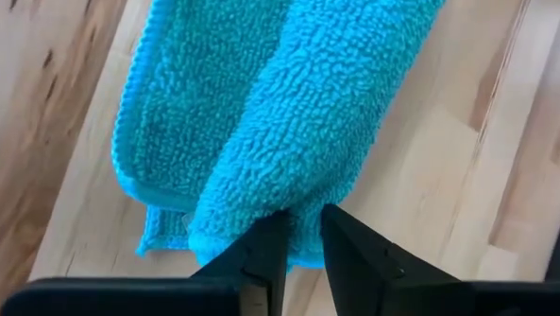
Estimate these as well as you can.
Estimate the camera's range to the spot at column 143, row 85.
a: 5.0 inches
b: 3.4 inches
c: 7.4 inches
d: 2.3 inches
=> b
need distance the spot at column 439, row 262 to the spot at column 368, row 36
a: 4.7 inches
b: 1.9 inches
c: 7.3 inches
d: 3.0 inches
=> a
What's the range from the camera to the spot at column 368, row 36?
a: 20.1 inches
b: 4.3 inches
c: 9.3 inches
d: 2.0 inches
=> b
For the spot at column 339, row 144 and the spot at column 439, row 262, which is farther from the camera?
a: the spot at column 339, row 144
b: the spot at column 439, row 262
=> b
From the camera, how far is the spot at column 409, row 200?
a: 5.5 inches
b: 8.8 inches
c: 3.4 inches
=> a
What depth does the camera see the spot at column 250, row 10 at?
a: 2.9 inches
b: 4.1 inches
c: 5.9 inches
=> b
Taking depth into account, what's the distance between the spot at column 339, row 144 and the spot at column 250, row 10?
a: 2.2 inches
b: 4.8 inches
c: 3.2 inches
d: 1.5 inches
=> a
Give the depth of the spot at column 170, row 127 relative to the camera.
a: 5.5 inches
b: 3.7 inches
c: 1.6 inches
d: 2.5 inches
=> b
